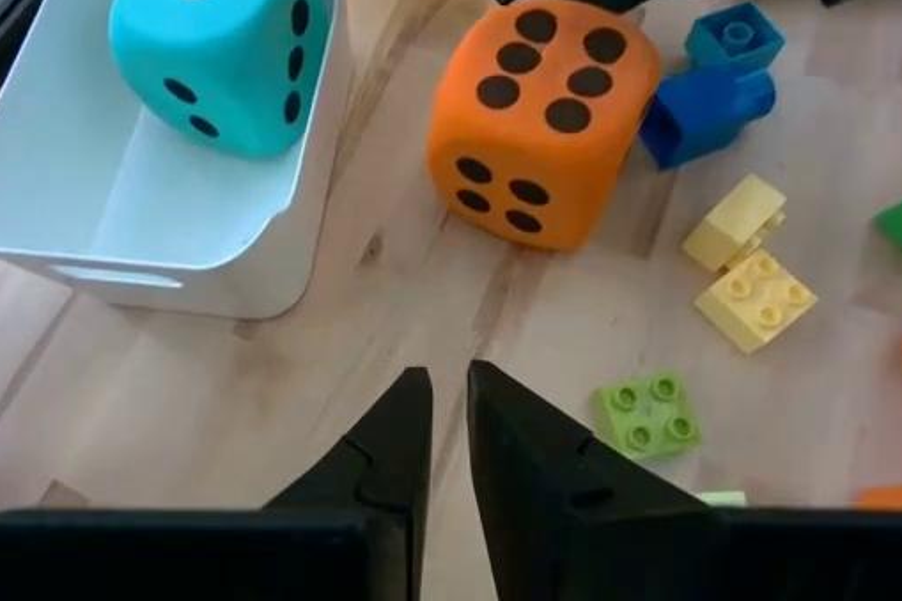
By how much, and which way, is the blue block at pixel (734,39) off to the side of the gripper? Answer: Roughly 16.2 centimeters right.
whats the distance gripper tips -> the small green block at pixel (644,413) Answer: 15.4 centimeters in a straight line.
my fingertips and the teal die at pixel (218,23), less than 14 centimeters apart? Answer: Nope.
how far ahead along the gripper direction is the orange die at pixel (550,80) Answer: The orange die at pixel (550,80) is 13.5 centimeters ahead.
The blue block at pixel (734,39) — how far ahead of the fingertips along the approach axis? Answer: 21.9 centimeters in the pointing direction.
How far to the side of the end effector does the orange die at pixel (550,80) lie? Answer: Around 4.9 centimeters right.
